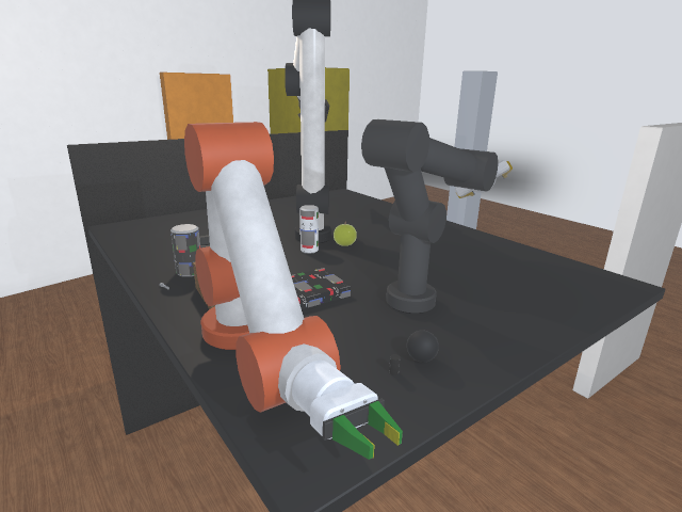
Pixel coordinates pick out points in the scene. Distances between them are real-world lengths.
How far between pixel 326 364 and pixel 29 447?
178.0cm

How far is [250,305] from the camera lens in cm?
63.6

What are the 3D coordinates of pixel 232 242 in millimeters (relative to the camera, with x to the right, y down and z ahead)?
(-164, -20, 664)

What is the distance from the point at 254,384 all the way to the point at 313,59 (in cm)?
91.5

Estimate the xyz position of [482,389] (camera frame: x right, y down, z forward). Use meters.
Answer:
(0.232, 0.220, 0.722)

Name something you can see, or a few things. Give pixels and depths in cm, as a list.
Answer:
- can (184, 248): 108.2 cm

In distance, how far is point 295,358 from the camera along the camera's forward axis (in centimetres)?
58.0

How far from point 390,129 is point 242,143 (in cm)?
25.2

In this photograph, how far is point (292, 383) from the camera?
57.1 cm

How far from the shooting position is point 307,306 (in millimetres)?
973

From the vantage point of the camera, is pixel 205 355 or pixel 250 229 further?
pixel 205 355

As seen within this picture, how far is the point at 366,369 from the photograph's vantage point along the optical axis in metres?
0.77

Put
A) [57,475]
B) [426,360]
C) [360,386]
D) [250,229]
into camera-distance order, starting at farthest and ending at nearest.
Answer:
[57,475] → [426,360] → [250,229] → [360,386]

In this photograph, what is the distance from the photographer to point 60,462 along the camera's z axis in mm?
1666

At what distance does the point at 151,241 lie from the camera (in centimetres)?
135.4

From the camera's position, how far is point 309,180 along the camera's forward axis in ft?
4.31

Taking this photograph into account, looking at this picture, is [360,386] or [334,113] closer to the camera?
[360,386]

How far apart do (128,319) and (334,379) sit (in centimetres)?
137.6
